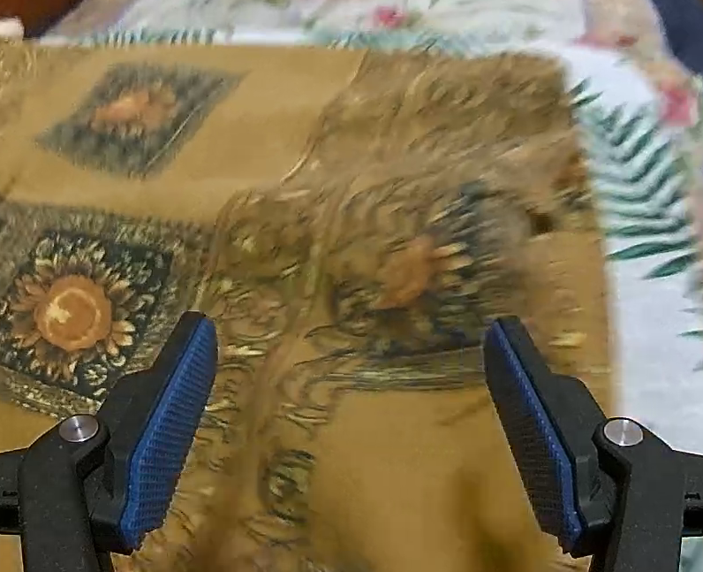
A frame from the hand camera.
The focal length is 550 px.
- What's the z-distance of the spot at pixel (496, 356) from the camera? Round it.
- Approximately 4 inches.
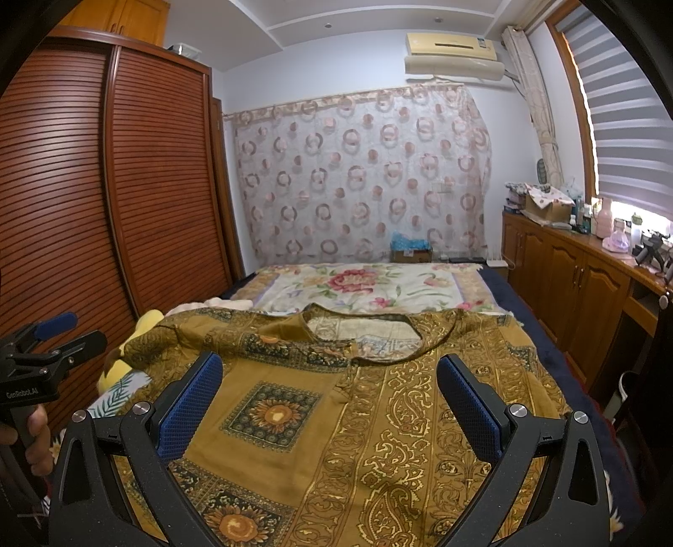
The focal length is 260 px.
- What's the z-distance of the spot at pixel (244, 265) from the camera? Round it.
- Approximately 100 inches.
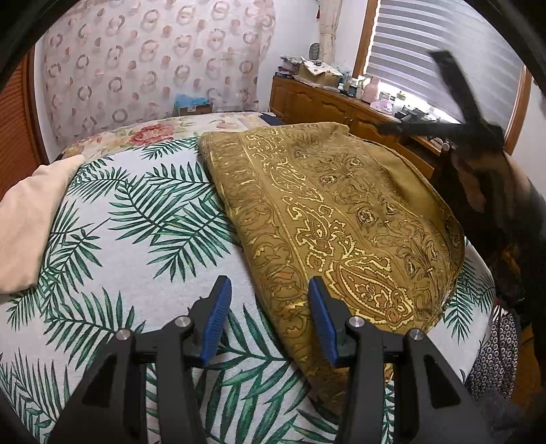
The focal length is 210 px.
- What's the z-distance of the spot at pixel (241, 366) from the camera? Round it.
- Approximately 4 inches.
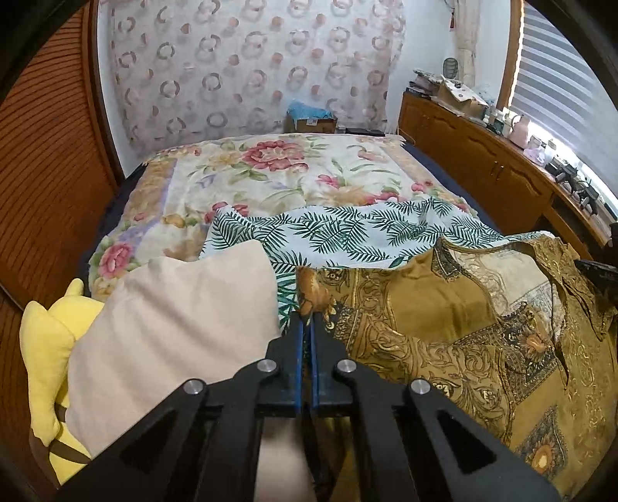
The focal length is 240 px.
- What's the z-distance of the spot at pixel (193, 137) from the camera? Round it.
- Approximately 60 inches.
